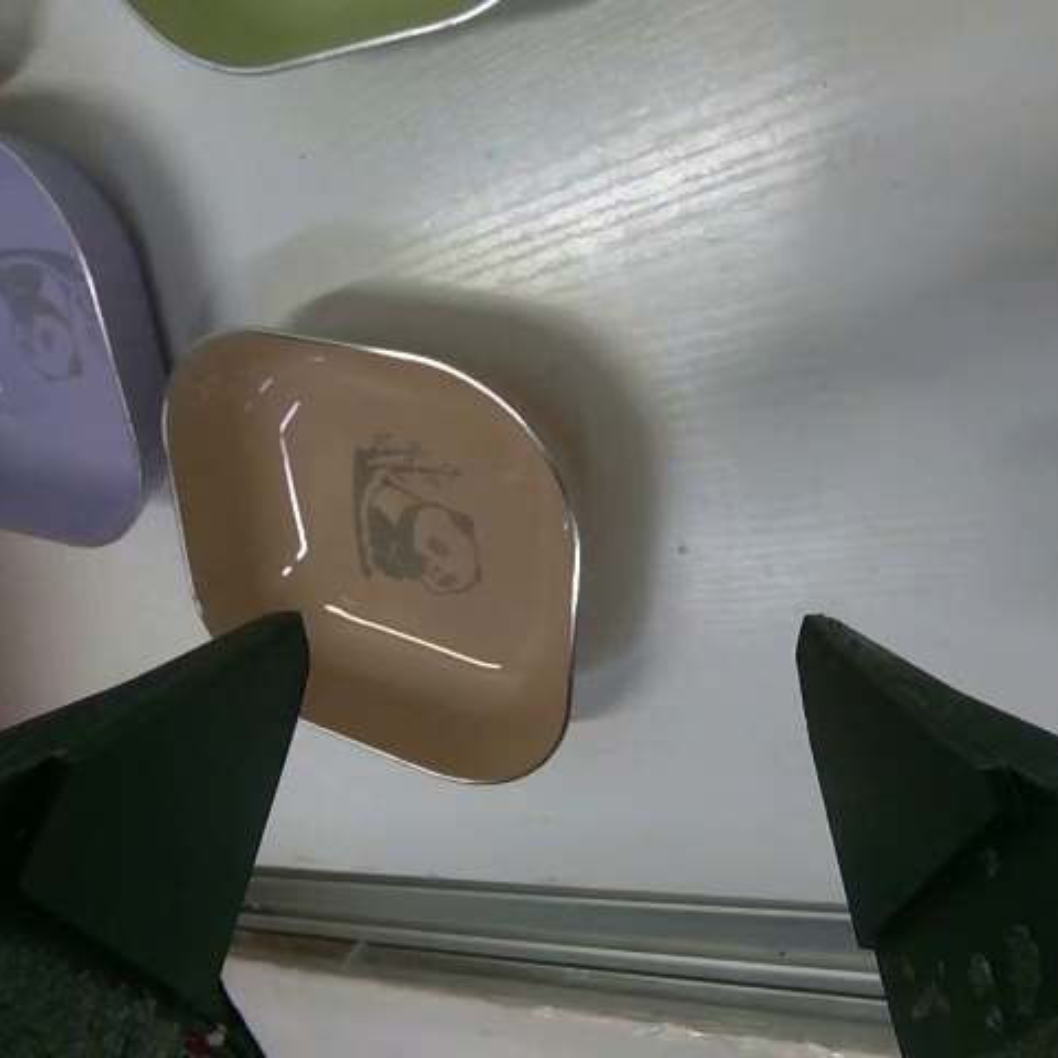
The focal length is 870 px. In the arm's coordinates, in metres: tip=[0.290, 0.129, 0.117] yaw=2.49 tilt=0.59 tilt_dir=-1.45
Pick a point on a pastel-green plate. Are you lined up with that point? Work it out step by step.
Pastel-green plate: pixel (232, 34)
Spot straight below the gripper: (725, 441)
Gap right in the picture: about -0.123 m
Gap up in the picture: about 0.099 m
Picture right, in the arm's axes = (cos(yaw), sin(yaw)) = (cos(2.49), sin(2.49)) = (-0.795, 0.606)
Picture up, in the arm's axes = (-sin(yaw), cos(yaw)) = (-0.606, -0.795)
Move = gap right * picture right + gap up * picture up = -0.123 * (-0.795, 0.606) + 0.099 * (-0.606, -0.795) = (0.038, -0.153) m
New position = tip + move = (0.290, 0.129) + (0.038, -0.153) = (0.328, -0.024) m
Length of the move = sqrt(0.038^2 + (-0.153)^2) = 0.158 m
Lined up (within 0.02 m)? 0.158 >= 0.02, so no
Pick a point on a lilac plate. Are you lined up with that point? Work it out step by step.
Lilac plate: pixel (12, 373)
Spot straight below the gripper: (725, 441)
Gap right in the picture: about -0.288 m
Gap up in the picture: about -0.013 m (measured in the arm's xy plane; from this camera angle, the point appears above the landing spot)
Picture right, in the arm's axes = (cos(yaw), sin(yaw)) = (cos(2.49), sin(2.49)) = (-0.795, 0.606)
Picture up, in the arm's axes = (-sin(yaw), cos(yaw)) = (-0.606, -0.795)
Move = gap right * picture right + gap up * picture up = -0.288 * (-0.795, 0.606) + (-0.013) * (-0.606, -0.795) = (0.237, -0.164) m
New position = tip + move = (0.290, 0.129) + (0.237, -0.164) = (0.527, -0.035) m
Length of the move = sqrt(0.237^2 + (-0.164)^2) = 0.288 m
Lined up (within 0.02 m)? 0.288 >= 0.02, so no
